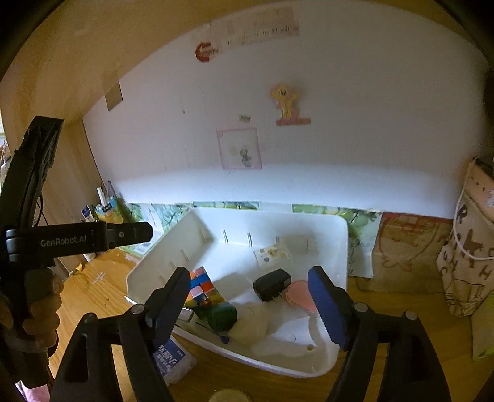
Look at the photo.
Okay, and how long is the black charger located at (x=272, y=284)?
approximately 0.061 meters
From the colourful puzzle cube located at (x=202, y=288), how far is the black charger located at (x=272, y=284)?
approximately 0.106 meters
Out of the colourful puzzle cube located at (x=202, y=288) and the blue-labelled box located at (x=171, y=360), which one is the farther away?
the colourful puzzle cube
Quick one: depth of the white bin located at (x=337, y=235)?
approximately 0.296 meters
